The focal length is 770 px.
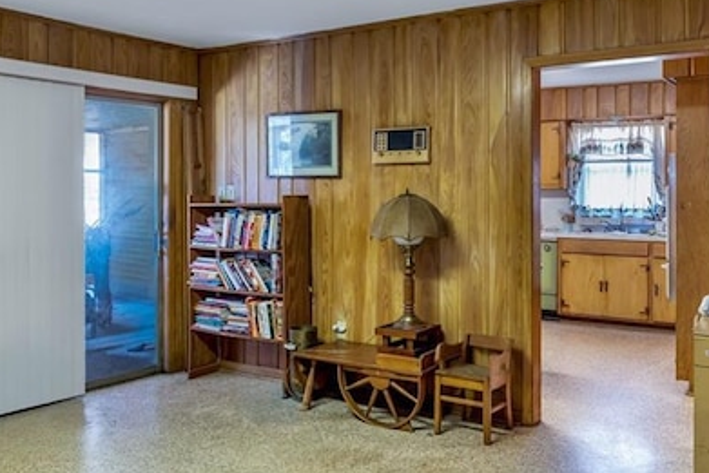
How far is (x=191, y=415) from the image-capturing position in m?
4.36

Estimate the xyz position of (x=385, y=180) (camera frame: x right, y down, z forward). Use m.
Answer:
(0.19, -0.35, 4.83)

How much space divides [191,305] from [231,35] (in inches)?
73.7

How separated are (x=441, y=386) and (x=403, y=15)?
2.17m

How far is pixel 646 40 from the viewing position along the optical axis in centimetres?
400

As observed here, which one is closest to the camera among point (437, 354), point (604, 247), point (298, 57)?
point (437, 354)

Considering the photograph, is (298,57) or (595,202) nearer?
(298,57)

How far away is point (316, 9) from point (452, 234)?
5.02ft

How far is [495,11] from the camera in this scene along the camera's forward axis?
4408mm

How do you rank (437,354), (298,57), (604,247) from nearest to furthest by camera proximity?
1. (437,354)
2. (298,57)
3. (604,247)

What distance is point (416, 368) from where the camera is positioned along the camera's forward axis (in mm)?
4205

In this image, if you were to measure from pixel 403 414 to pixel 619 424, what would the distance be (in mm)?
1183

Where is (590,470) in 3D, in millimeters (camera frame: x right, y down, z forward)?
(1085, 1086, 3663)

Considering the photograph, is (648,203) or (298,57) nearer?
(298,57)

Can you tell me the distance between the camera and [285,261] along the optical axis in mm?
4904

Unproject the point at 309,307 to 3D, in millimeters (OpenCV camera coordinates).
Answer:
(-307, 472, 5110)

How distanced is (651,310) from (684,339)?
220 centimetres

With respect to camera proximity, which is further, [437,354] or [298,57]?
[298,57]

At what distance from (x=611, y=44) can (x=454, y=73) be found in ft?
2.86

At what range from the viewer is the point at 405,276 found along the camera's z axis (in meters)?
4.58

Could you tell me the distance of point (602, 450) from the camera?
395 centimetres

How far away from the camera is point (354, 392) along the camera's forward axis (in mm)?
4847

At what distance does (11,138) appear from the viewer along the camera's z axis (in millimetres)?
4268
